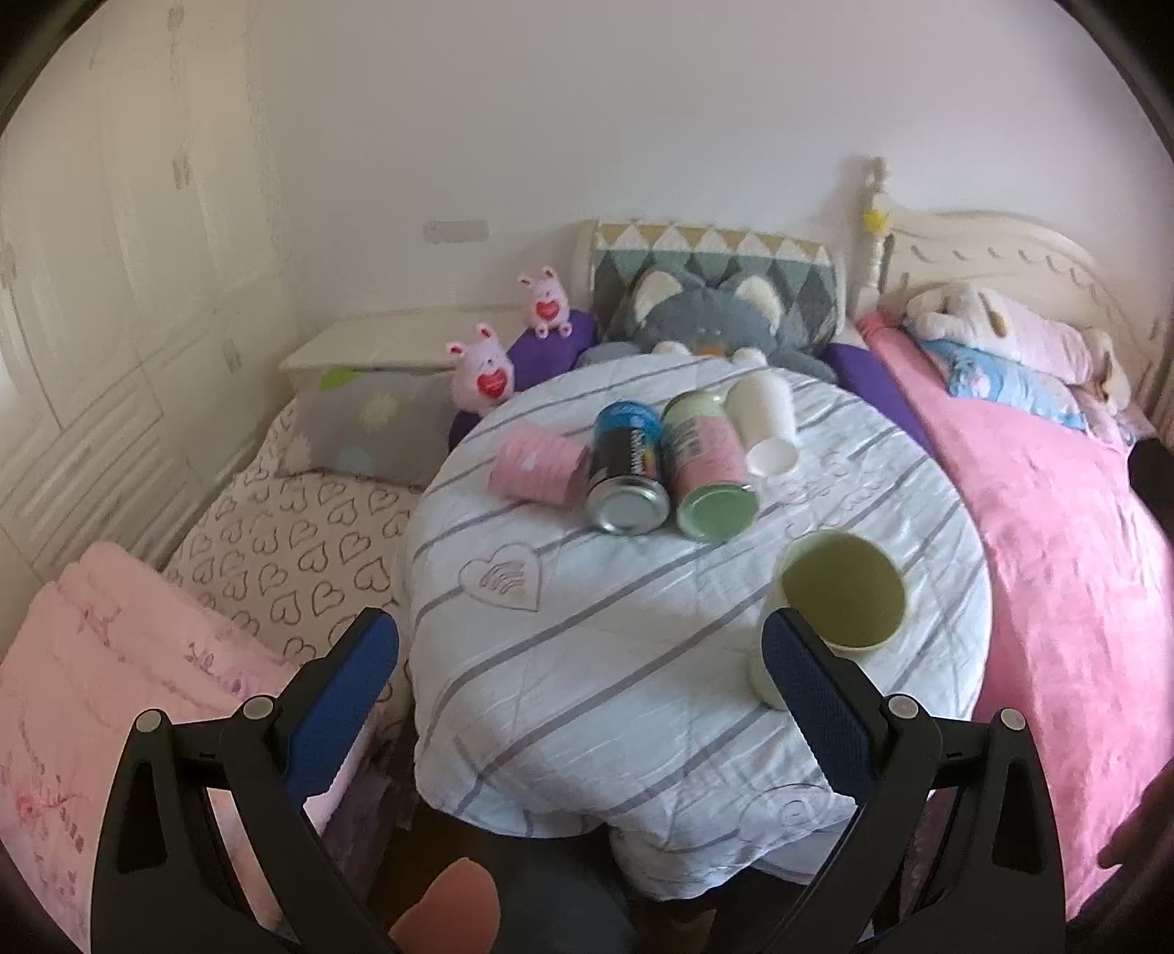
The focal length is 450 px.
Pulling the white paper cup at (767,426) toward the side edge of the photo it's farthest from: left or right?
Options: left | right
-> left
Would moving the white paper cup at (767,426) a bit to the left, as the camera sees it, bring it sideways closer to the pink cup at (540,467)?
Options: yes | no
-> yes
Leaving out the nearer of the pale green cup at (837,610) and the pink cup at (540,467) to the camera, is the pale green cup at (837,610) the one left?
Options: yes | no
-> no
If you ran np.flipud on the photo, which side would the pale green cup at (837,610) appear on, left or right?
Options: right | left
-> right
To make the pale green cup at (837,610) bump the pink cup at (540,467) by a sideways shove, should the shove go leftward or rightward, as the camera sees it?
Options: leftward | rightward
-> leftward
